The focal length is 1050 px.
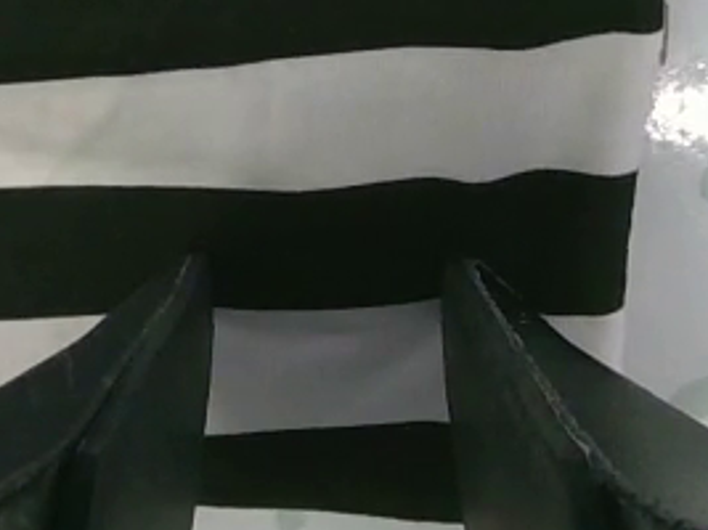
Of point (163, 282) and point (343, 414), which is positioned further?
point (343, 414)

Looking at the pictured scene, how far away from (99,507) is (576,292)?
0.08 metres

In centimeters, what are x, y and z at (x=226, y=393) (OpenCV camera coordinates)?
(-2.0, 1.9, 16.2)

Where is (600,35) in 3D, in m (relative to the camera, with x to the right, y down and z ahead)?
(0.031, -0.029, 0.129)

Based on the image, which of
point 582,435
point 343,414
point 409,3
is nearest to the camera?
point 582,435

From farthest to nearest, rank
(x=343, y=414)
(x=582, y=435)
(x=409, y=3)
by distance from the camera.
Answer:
(x=343, y=414), (x=409, y=3), (x=582, y=435)

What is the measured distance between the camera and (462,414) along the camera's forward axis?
0.13m

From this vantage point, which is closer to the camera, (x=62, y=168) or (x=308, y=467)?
(x=62, y=168)

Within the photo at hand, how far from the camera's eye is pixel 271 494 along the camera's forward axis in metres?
0.17

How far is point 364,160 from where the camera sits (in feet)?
0.46

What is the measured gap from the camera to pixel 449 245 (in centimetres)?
14.5

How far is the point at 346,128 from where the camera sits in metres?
0.14

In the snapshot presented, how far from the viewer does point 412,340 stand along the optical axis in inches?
6.10

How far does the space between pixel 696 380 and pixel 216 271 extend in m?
0.07

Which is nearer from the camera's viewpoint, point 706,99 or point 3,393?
point 3,393

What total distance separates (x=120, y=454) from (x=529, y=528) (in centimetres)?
3.4

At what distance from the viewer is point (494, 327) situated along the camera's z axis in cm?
11.3

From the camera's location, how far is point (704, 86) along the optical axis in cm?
13.8

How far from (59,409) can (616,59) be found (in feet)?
0.26

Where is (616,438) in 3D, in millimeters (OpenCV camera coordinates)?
(21, 14, 85)

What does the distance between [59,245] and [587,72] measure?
3.09 inches

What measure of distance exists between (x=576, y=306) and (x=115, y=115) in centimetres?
7.0

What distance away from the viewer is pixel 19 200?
0.492 ft
